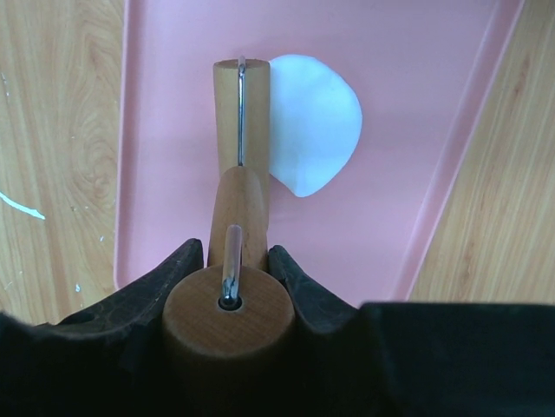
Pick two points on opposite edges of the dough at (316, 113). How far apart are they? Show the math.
True span ≈ 8.3 cm
Opposite edges: (316, 59), (316, 191)
Apparent span = 191 - 59 = 132 px
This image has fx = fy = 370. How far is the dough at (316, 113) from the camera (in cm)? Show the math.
Distance = focal length × true span / apparent span = 370 × 8.3 / 132 = 23.3 cm
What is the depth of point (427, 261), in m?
0.291
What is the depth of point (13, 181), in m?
0.241
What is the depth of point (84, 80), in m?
0.221
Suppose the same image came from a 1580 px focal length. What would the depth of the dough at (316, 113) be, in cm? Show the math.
Distance = focal length × true span / apparent span = 1580 × 8.3 / 132 = 99.3 cm
